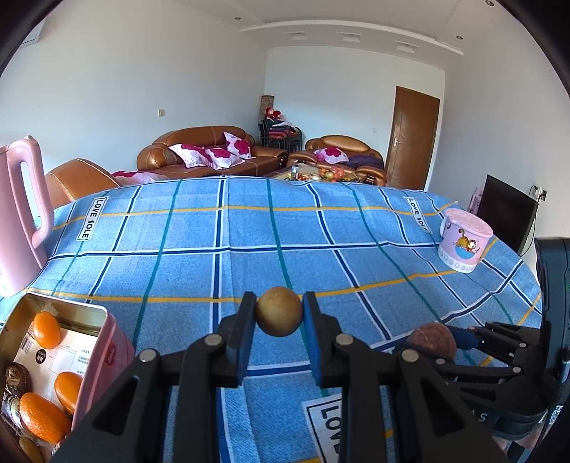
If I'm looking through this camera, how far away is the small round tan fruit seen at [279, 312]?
Its depth is about 10.5 cm.

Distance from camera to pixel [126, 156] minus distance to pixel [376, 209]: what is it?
Around 144.4 cm deeper.

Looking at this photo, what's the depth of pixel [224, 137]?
Pixel [224, 137] sits about 276.0 cm away.

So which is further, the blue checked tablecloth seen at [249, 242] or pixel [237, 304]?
It's the blue checked tablecloth seen at [249, 242].

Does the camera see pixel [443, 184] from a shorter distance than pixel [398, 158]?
yes

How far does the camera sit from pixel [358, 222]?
About 34.3 cm.

